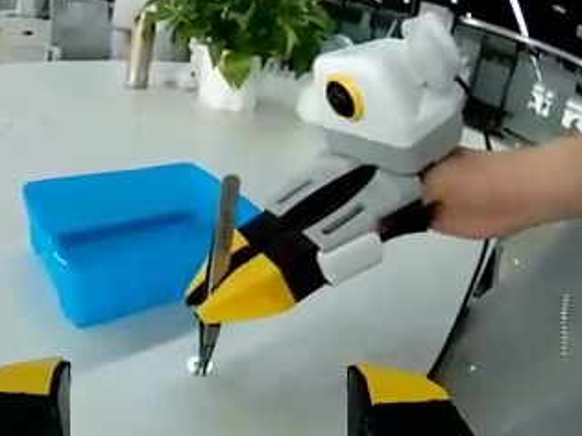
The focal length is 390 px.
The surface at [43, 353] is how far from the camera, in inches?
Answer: That's 7.6 in.
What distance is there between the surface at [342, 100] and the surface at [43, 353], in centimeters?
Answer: Approximately 23.0 cm.
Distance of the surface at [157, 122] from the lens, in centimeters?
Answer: The depth is 62.3 cm.
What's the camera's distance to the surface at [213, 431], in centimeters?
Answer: About 19.3 cm from the camera.
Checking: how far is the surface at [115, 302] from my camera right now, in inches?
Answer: Close to 8.9 in.
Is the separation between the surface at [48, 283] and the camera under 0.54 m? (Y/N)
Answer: Y
